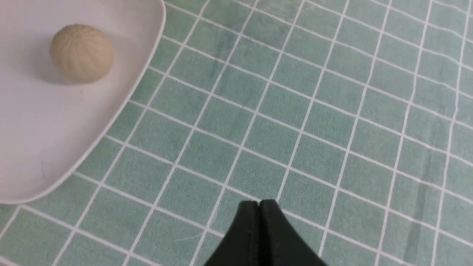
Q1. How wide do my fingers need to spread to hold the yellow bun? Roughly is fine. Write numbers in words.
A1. Five centimetres

